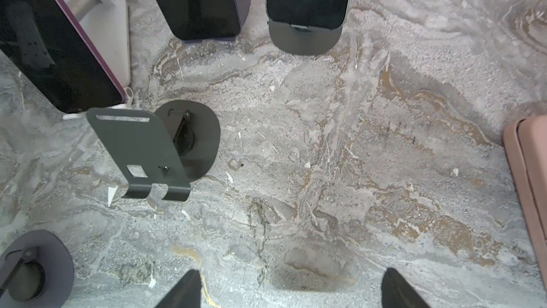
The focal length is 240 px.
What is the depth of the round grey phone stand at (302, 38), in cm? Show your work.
Real size ≈ 7.4 cm
Endpoints: (270, 36), (336, 42)
Apparent size = sqrt((336 - 270)^2 + (42 - 36)^2) = 66 px
Distance from the camera = focal length * real size / apparent size = 240 * 7.4 / 66 = 26.9 cm
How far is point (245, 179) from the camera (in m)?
0.24
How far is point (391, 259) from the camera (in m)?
0.22
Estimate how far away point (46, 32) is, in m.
0.20
